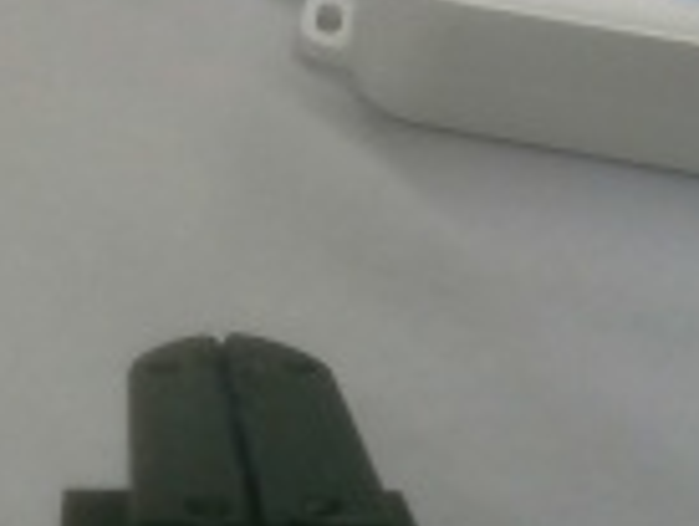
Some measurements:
<question>For this photo, is point 252,436 or point 609,181 closer to the camera?</question>
<answer>Point 252,436</answer>
<question>Is point 155,436 nearer than 0.05 metres to the camera or not? Return a boolean.</question>
<answer>False</answer>
<question>How far is point 528,400 from me, looking through this camera, in m?</question>
<answer>0.169 metres</answer>
<question>Please determine how far apart point 609,181 and point 477,283 are. Report lengths in m.</question>
<answer>0.031 metres</answer>
<question>depth of point 344,43
Report lengths in m.</question>
<answer>0.193 metres</answer>
<question>Camera-to-point 477,283 range, in m?</question>
<answer>0.179 metres</answer>
<question>Find the depth of point 237,451. Report lengths in m.</question>
<answer>0.091 metres</answer>
<question>Next, the distance between point 237,451 and point 155,436. Report lengths in m.</question>
<answer>0.007 metres</answer>
